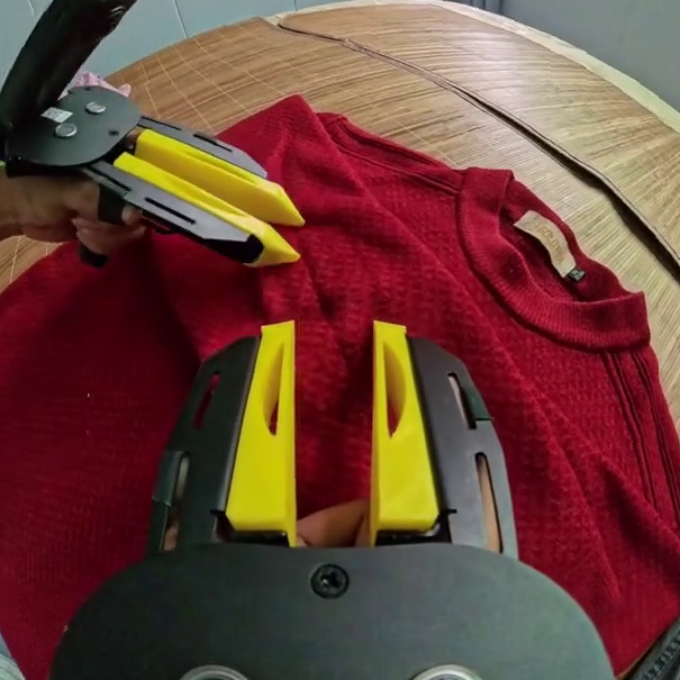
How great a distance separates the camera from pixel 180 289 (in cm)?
20.1

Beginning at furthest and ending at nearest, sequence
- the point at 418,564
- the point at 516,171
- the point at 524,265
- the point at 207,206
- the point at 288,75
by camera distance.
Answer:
the point at 288,75
the point at 516,171
the point at 524,265
the point at 207,206
the point at 418,564

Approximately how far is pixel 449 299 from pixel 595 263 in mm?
155

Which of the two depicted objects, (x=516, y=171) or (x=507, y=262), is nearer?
(x=507, y=262)

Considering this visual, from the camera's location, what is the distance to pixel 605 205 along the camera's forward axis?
0.847ft

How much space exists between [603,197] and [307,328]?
36.8cm

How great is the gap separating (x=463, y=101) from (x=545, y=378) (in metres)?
0.396

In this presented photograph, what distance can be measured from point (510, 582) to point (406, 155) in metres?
0.325

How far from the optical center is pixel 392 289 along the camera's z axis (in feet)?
0.643

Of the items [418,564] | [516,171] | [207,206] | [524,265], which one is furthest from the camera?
[516,171]

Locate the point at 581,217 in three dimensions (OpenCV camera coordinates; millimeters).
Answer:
(248, -126, 251)

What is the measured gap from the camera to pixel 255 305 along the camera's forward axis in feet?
0.646

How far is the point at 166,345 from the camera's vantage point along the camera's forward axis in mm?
197

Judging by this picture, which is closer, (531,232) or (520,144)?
(531,232)

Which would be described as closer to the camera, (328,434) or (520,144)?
(328,434)

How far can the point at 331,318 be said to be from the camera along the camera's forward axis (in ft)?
0.627

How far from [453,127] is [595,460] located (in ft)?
1.221

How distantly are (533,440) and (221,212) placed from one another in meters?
0.214

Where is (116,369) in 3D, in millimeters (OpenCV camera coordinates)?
(-161, 21, 192)

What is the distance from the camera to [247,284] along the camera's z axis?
0.666 feet

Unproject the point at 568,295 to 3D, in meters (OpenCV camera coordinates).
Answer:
(0.182, -0.036, 0.210)

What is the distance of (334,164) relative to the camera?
0.824 feet

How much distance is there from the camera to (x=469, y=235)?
0.744 feet
